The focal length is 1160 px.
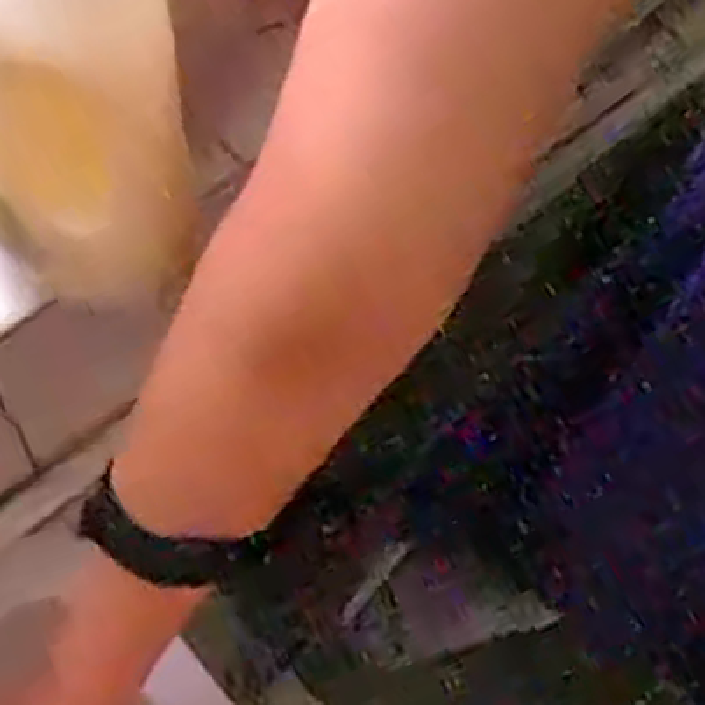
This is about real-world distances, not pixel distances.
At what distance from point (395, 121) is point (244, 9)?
0.202 meters

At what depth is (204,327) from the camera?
0.373m

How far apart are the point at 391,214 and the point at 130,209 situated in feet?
0.412

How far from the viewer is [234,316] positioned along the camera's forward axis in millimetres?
371

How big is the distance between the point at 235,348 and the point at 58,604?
1.202 feet

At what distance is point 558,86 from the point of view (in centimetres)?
33.5

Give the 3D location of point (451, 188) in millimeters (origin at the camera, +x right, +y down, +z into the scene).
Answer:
(30, -50, 354)

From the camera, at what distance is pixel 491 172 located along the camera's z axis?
0.353m

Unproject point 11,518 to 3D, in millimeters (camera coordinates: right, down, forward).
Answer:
(-197, 96, 662)

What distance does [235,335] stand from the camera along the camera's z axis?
37.8 centimetres

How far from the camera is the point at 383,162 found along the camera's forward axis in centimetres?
34.3

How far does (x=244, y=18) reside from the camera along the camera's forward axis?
1.670 ft

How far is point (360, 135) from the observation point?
1.098 feet

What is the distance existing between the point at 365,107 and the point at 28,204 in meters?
0.150

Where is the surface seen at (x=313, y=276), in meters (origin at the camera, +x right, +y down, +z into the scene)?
(-0.013, -0.024, 0.365)

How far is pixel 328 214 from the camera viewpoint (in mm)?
351

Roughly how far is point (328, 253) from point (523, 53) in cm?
8.5
